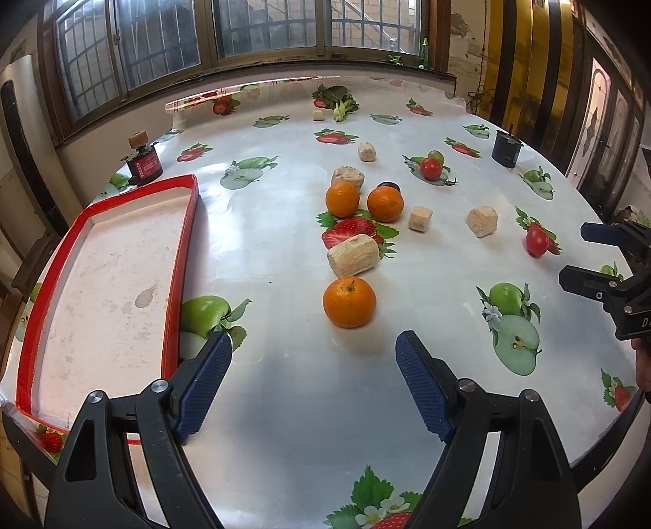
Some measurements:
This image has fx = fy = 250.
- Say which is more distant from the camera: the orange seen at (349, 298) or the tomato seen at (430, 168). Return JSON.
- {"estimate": "tomato"}
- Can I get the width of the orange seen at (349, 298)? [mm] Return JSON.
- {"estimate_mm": 34}
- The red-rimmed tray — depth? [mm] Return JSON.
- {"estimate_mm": 168}
